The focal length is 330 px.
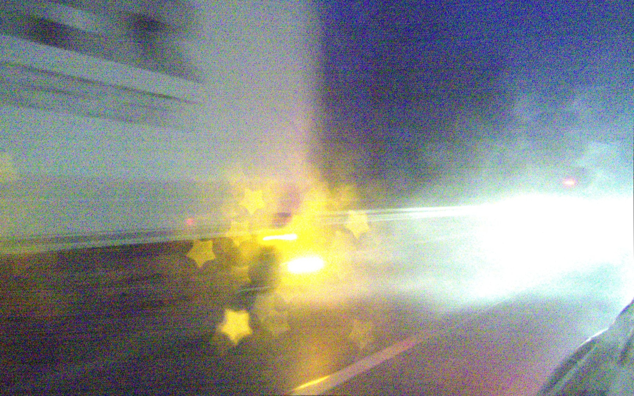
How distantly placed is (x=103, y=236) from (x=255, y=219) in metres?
1.42

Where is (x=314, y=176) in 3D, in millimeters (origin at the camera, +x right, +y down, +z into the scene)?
(273, -2151, 41137)

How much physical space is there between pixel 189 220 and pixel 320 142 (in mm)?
33977

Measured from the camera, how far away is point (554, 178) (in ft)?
237

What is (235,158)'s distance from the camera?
3.45 metres

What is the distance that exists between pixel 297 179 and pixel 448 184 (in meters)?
44.8

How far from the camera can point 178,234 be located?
2956mm

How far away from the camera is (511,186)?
164 ft

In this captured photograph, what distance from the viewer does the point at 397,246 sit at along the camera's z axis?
9202 millimetres

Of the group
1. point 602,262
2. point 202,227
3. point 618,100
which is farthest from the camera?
point 602,262

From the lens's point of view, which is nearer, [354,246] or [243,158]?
[243,158]

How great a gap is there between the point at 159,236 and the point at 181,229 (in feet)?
0.65

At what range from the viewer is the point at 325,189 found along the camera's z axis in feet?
62.1

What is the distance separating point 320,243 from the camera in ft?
31.7

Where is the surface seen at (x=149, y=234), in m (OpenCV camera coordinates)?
(-1.40, 0.34, 2.82)

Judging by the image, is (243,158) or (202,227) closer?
(202,227)

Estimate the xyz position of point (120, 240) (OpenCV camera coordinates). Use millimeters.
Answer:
(-1562, 360, 2661)

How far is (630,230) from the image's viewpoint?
1430 centimetres

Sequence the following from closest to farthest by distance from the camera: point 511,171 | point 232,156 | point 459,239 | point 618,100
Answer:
1. point 618,100
2. point 232,156
3. point 459,239
4. point 511,171

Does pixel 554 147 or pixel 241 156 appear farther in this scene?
pixel 554 147

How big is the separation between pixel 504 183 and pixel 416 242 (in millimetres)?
47174

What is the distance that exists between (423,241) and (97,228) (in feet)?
31.4

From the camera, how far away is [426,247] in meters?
9.05
